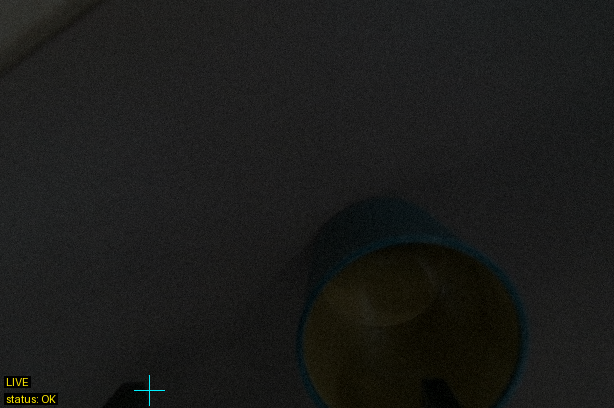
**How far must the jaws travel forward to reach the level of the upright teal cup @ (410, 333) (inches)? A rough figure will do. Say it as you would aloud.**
three inches

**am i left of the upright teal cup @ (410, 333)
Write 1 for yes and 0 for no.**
1

